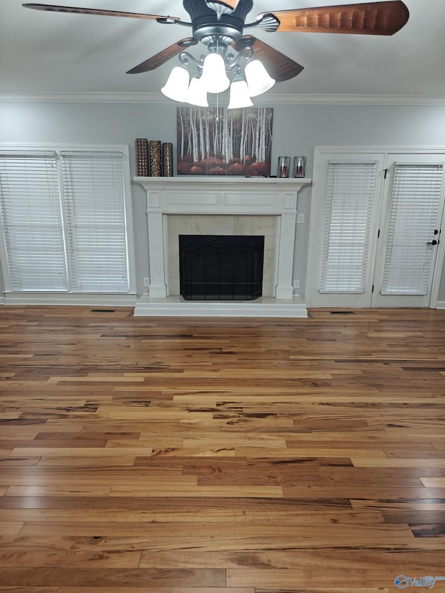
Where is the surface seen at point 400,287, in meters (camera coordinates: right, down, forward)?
(2.39, -0.12, 4.76)

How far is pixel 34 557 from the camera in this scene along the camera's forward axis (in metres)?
1.38

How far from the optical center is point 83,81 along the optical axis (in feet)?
12.3

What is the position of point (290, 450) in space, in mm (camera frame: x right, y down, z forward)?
(389, 877, 2008)

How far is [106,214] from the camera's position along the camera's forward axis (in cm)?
454

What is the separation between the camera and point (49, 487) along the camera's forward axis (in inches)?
68.0

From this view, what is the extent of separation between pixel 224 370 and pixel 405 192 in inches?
133

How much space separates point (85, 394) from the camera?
8.46 ft

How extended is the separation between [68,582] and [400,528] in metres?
1.36

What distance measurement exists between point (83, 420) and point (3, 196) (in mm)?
3610

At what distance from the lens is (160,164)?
4.30 meters

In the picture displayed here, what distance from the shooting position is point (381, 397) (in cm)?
258

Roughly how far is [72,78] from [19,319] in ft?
8.98

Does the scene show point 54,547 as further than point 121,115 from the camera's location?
No

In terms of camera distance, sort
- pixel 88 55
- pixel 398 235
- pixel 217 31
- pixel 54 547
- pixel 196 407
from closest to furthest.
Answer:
pixel 54 547 → pixel 217 31 → pixel 196 407 → pixel 88 55 → pixel 398 235

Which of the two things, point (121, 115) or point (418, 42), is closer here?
point (418, 42)

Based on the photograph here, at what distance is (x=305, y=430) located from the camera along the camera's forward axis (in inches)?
86.2

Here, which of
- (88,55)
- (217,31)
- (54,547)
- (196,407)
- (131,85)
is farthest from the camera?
(131,85)

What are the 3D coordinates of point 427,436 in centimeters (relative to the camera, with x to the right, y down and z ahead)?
(125, 86, 215)

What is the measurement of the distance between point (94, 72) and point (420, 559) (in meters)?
4.35

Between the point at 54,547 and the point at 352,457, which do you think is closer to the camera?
the point at 54,547

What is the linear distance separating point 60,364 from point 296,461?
85.0 inches

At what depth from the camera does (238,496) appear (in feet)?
5.53
